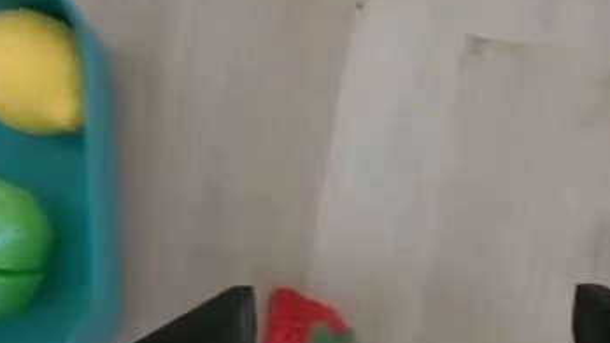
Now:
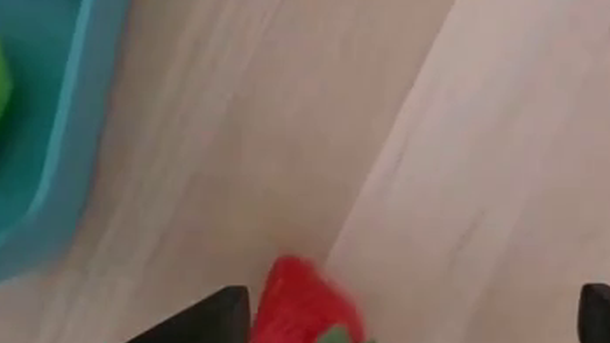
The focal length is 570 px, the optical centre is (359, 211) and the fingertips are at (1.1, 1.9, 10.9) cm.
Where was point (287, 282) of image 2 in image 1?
[281, 307]
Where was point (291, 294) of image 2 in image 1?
[285, 313]
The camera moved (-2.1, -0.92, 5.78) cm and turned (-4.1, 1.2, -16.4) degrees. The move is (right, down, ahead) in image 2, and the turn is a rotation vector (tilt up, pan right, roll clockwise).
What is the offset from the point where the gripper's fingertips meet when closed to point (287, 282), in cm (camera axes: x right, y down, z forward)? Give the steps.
Match in image 1: (281, 307)
Lens distortion: small
With the camera's turn undone = (281, 307) rotated by (4.1, -1.2, 16.4) degrees = (252, 239)
Disparity in y = 239 - 282 = -43 px
Pixels from centre = 239 - 211 = 28 px
Depth = (focal length * move down - pixels from centre * move ahead) / disparity = (570 * (-0.92) - 28 * 5.78) / (-43) = (-524.4 - 161.84) / (-43) = -686.24 / (-43) = 16.0 cm
Right of the camera = (x - centre x) * depth / focal length = (287 - 359) * 16.0 / 570 = -2.0 cm
Down from the camera = (y - centre y) * depth / focal length = (282 - 211) * 16.0 / 570 = 2.0 cm
Offset = (right, down, depth) - fingertips = (-2.0, 2.0, 16.0) - (1.1, 1.9, 10.9) = (-3.1, 0.1, 5.1) cm
Is that point where the fingertips would close? no
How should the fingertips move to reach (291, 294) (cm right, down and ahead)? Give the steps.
Match in image 1: (285, 313)
Lens distortion: small
With the camera's turn undone = (285, 313) rotated by (4.1, -1.2, 16.4) degrees = (254, 246)
Disparity in y = 246 - 294 = -48 px
Pixels from centre = 246 - 211 = 35 px
Depth = (focal length * move down - pixels from centre * move ahead) / disparity = (570 * (-0.92) - 35 * 5.78) / (-48) = (-524.4 - 202.3) / (-48) = -726.7 / (-48) = 15.1 cm
Right of the camera = (x - centre x) * depth / focal length = (291 - 359) * 15.1 / 570 = -1.8 cm
Down from the camera = (y - centre y) * depth / focal length = (294 - 211) * 15.1 / 570 = 2.2 cm
Offset = (right, down, depth) - fingertips = (-1.8, 2.2, 15.1) - (1.1, 1.9, 10.9) = (-2.9, 0.3, 4.2) cm
Is that point where the fingertips would close? no
